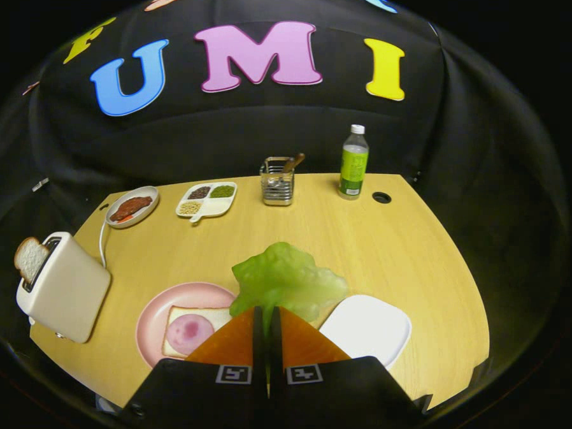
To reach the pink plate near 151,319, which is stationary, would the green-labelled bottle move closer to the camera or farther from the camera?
closer
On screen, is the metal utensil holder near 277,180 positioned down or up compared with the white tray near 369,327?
up
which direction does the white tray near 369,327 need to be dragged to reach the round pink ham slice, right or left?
left
